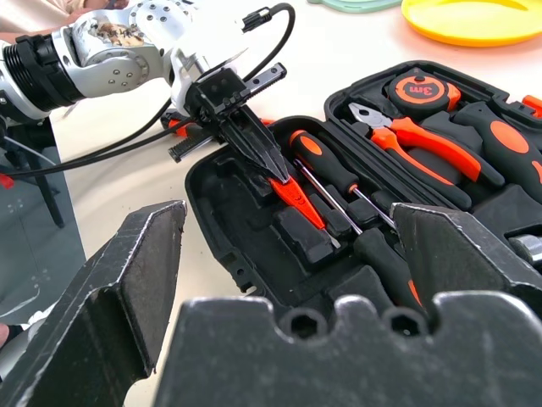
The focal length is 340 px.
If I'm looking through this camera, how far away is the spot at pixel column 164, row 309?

~7.9 centimetres

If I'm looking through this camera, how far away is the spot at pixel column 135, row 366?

~6.7 centimetres

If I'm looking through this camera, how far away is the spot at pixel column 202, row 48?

~24.3 centimetres

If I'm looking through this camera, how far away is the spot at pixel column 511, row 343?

~4.3 centimetres

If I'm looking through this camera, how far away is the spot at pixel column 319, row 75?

~41.8 centimetres

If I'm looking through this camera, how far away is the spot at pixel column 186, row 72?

~24.9 centimetres

